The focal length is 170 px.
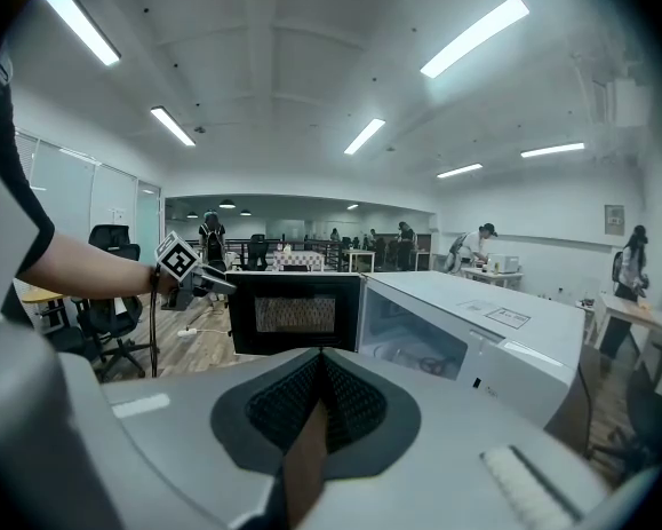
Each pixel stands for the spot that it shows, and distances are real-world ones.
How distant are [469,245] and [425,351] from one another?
307.9 cm

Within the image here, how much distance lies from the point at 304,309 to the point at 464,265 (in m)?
3.306

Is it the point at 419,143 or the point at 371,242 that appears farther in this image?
the point at 371,242

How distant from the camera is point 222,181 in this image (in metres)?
3.387

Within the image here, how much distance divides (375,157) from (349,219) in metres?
1.978

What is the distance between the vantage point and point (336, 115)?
275.4 cm

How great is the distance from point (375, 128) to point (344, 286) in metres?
2.753

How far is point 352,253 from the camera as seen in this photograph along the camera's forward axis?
4.649m

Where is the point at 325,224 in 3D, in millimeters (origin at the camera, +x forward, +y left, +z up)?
(5216, 171, 1228)

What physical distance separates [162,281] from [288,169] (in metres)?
4.229

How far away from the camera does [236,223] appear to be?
4.521 meters

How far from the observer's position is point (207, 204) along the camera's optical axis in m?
4.020

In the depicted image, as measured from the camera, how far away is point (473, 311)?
0.194 meters

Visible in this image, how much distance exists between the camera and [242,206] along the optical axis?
14.643 feet

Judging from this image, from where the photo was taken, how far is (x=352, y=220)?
540.2 cm

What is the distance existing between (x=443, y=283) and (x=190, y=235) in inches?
224.59

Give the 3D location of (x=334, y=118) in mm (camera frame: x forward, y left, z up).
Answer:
(2852, -93, 2920)

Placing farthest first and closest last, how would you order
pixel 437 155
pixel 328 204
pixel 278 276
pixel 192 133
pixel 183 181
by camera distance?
pixel 328 204 > pixel 437 155 > pixel 183 181 > pixel 192 133 > pixel 278 276

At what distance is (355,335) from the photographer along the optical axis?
18.55 inches

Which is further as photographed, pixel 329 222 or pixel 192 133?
pixel 329 222

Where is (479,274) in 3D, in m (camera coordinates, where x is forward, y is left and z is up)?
(1.941, -2.003, -0.124)

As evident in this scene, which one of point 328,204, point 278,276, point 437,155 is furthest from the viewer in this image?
point 328,204
